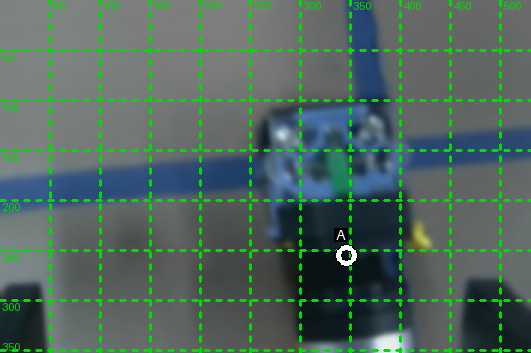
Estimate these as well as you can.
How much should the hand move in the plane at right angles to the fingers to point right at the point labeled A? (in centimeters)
2.5 cm right and 0.5 cm up.
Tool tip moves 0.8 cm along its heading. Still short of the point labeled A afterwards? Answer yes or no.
Yes.
